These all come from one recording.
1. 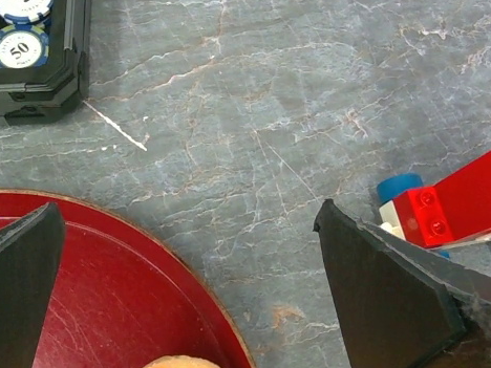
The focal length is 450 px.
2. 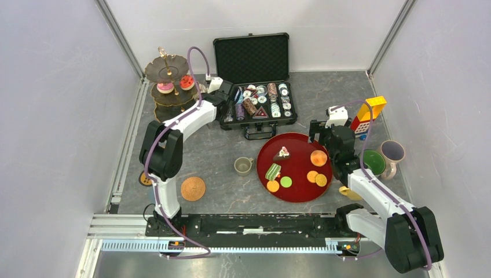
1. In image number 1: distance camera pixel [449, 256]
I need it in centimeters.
29.9
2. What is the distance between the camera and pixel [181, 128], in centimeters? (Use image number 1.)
30.4
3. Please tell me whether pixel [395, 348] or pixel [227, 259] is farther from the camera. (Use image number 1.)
pixel [227, 259]
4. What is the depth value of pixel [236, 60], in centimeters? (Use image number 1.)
32.8
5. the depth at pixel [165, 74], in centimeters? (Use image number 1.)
31.6
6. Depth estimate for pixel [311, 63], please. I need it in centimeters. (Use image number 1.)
33.6
